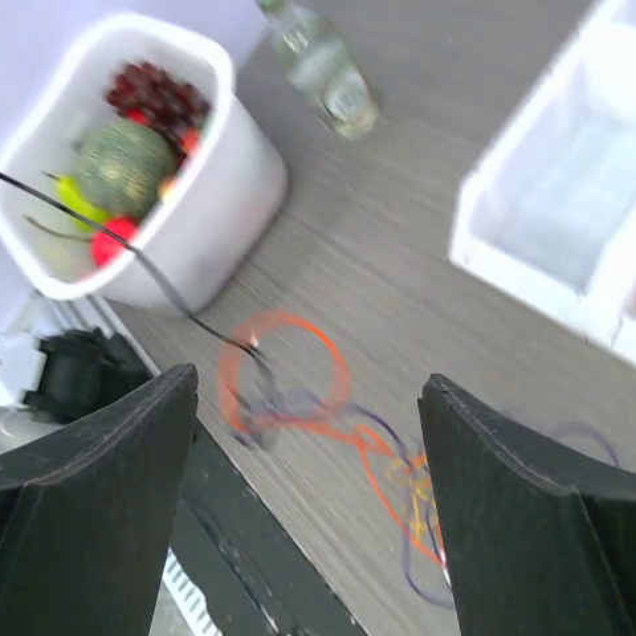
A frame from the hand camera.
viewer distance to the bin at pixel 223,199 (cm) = 49.5
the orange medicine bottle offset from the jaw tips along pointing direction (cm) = not in view
